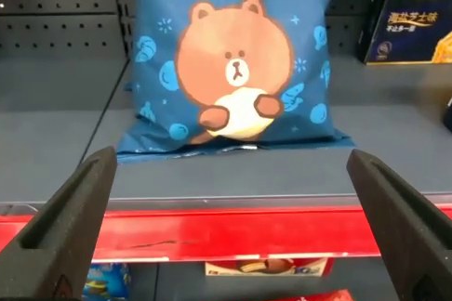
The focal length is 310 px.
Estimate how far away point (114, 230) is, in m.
0.233
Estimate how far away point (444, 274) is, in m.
0.071
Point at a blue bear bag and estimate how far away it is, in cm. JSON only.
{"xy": [228, 75], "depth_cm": 23.5}
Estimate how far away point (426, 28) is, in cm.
41.9
